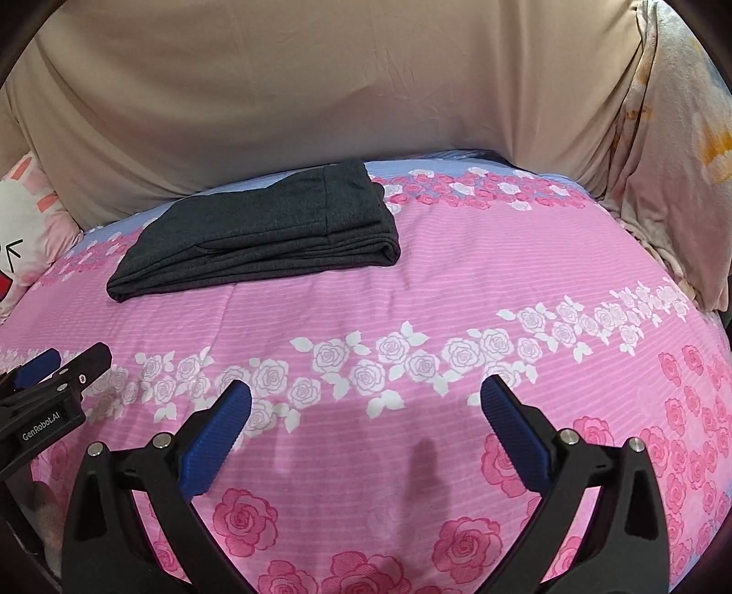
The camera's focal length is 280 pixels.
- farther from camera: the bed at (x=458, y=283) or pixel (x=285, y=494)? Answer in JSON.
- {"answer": "bed at (x=458, y=283)"}
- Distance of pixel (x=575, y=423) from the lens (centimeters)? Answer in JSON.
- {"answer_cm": 12.0}
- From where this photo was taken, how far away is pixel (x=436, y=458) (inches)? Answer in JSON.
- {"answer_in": 4.8}
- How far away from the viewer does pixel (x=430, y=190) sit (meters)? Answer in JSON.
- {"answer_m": 0.359}
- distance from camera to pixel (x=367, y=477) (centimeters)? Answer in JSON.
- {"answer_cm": 11.7}
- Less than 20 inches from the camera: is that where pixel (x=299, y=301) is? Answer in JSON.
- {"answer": true}
